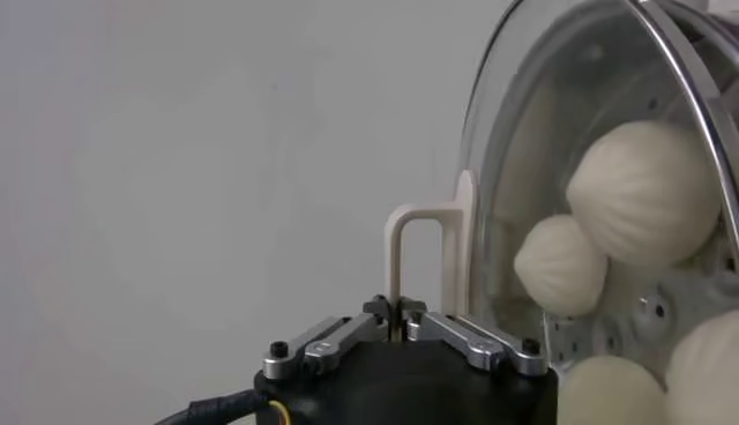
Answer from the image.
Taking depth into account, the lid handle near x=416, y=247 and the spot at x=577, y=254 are 285 mm apart.
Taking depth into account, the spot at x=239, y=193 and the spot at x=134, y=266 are 190 mm apart.
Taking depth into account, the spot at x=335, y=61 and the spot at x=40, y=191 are 449 mm apart.
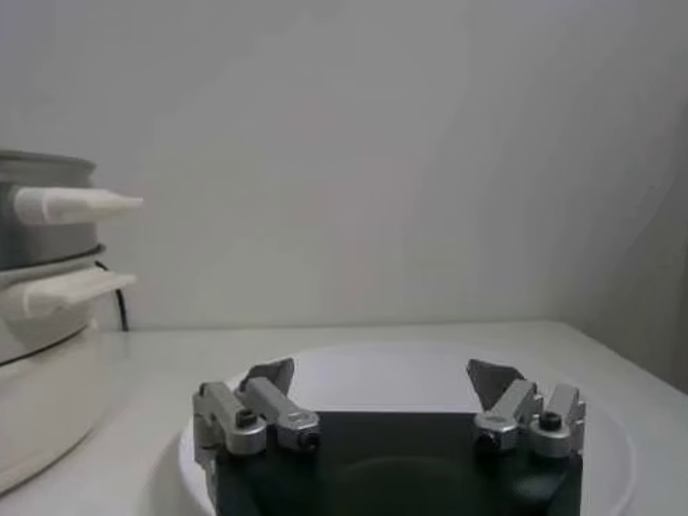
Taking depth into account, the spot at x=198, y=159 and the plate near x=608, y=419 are 564 mm apart.
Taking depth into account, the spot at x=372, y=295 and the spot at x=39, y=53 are 553 mm apart.
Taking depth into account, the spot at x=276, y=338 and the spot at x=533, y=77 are 495 mm apart.
